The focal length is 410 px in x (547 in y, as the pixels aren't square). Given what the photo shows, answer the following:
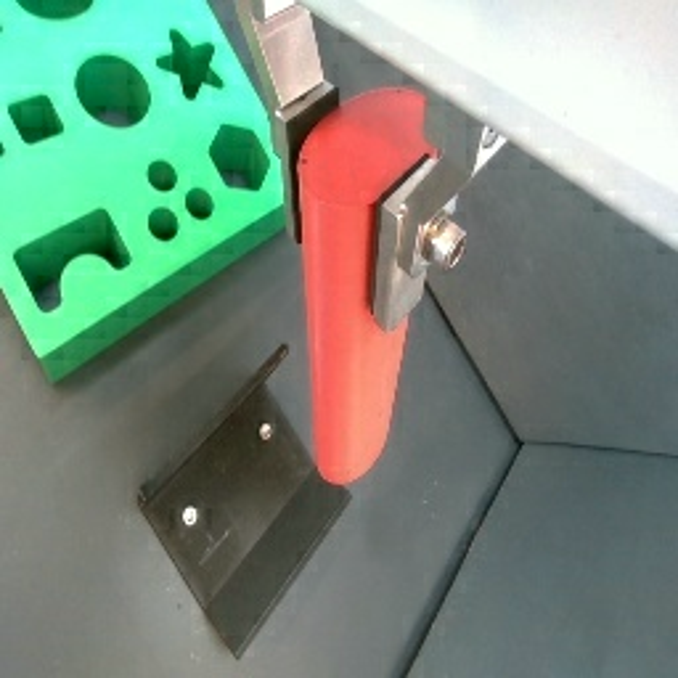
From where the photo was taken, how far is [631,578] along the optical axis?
1.189ft

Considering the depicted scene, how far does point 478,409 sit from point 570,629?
6.83 inches

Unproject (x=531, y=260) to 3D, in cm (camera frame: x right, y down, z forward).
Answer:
(21.0, -6.2, 43.1)

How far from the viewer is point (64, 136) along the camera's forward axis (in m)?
0.29

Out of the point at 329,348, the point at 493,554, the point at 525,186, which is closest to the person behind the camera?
the point at 329,348

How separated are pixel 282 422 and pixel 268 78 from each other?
0.26m

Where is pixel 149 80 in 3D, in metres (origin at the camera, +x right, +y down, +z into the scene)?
(-0.147, -0.157, 0.333)

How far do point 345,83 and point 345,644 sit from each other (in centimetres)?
41.8

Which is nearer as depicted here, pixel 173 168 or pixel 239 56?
pixel 173 168

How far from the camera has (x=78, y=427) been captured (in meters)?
0.30

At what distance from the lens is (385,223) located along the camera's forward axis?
0.373 feet

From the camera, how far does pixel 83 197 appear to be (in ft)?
0.95

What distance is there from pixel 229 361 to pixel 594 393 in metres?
0.38

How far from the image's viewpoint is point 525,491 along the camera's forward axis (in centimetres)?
42.7

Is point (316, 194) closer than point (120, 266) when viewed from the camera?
Yes

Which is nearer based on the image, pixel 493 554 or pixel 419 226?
pixel 419 226

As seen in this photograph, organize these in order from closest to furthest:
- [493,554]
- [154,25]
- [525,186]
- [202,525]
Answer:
[202,525], [154,25], [493,554], [525,186]

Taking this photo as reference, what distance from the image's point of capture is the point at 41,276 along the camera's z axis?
29.9 cm

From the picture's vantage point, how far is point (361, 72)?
1.471ft

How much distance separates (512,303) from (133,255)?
0.37 metres

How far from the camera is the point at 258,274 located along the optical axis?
38.7 cm

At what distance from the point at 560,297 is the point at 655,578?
0.681ft

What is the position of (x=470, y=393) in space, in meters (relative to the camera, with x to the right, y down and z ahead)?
(0.155, 0.045, 0.460)
